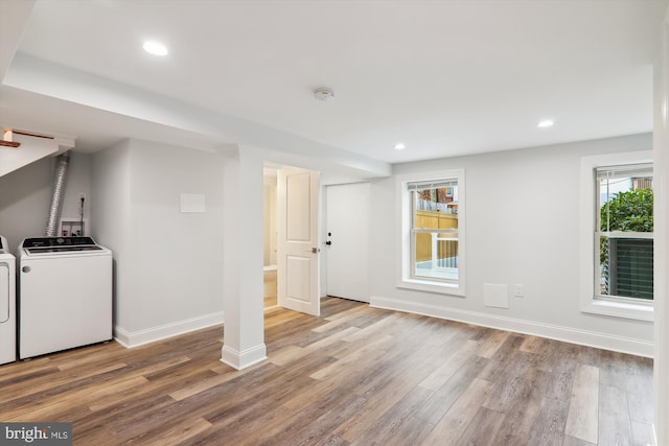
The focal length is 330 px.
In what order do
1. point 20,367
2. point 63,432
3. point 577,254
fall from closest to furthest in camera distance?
point 63,432 → point 20,367 → point 577,254

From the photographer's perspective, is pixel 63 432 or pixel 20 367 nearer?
pixel 63 432

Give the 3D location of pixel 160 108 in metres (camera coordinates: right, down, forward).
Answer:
(-1.25, -0.83, 2.39)

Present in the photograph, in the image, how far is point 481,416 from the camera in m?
2.27

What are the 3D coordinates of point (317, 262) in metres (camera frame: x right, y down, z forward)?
(-0.24, 0.56, 4.70)

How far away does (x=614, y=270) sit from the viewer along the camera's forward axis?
365cm

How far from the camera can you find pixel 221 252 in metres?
4.18

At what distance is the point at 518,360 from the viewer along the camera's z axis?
316cm

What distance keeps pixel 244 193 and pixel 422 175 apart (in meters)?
2.76

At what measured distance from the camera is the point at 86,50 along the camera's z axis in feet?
5.86

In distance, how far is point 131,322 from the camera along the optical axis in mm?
3436

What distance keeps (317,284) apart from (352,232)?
138cm

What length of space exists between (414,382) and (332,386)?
2.21ft

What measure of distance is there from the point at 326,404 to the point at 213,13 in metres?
2.46

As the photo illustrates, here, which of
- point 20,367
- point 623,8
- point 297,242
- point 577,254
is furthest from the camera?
point 297,242

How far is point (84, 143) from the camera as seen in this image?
3551 millimetres

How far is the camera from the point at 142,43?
1.72 metres

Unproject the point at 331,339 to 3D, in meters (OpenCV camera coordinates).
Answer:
(-0.03, 1.30, 3.71)

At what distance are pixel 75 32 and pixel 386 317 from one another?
423cm

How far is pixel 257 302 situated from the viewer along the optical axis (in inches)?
124

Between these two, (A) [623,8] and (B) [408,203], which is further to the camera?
(B) [408,203]

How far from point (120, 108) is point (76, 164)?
252cm
